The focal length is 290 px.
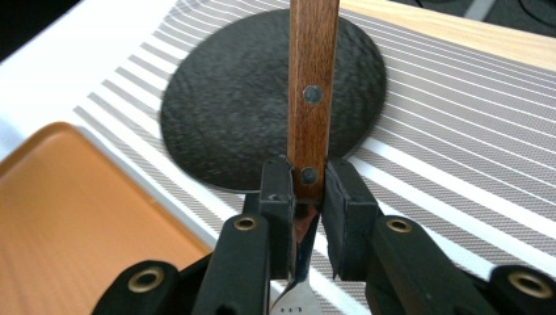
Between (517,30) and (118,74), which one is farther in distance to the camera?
(118,74)

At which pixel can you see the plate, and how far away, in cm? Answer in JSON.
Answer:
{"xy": [230, 112], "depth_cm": 27.0}

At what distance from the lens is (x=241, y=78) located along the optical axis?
28.7 cm

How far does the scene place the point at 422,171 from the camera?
21.4cm

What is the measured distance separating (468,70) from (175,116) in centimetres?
26.8

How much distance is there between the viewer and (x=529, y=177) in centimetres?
19.6

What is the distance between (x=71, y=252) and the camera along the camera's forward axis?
0.242 metres

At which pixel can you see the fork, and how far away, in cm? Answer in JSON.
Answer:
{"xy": [312, 84], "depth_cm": 7.9}

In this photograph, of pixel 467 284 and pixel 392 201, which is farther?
pixel 392 201

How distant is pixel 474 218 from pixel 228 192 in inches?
6.76

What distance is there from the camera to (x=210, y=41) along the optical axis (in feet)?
1.003

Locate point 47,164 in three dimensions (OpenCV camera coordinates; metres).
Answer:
(-0.242, 0.008, 0.298)

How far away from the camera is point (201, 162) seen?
240 millimetres

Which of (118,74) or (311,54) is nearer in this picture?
(311,54)

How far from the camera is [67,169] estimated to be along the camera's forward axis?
0.946 ft

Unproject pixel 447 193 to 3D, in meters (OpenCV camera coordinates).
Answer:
(0.122, 0.026, 0.203)

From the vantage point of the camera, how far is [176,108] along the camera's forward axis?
0.902 feet

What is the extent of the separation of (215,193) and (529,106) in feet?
0.848

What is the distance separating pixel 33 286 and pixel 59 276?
0.024 meters
